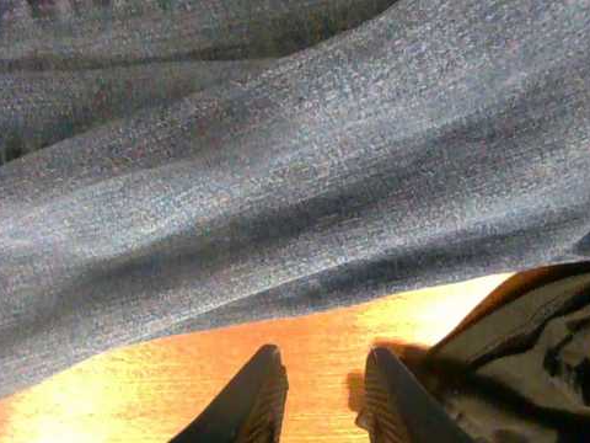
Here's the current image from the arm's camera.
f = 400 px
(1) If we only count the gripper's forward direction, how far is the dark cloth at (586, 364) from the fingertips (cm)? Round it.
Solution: 7
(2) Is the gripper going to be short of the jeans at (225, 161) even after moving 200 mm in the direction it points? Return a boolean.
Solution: False
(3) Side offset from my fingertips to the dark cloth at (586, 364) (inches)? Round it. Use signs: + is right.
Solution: 5
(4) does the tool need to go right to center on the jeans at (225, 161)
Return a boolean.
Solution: False
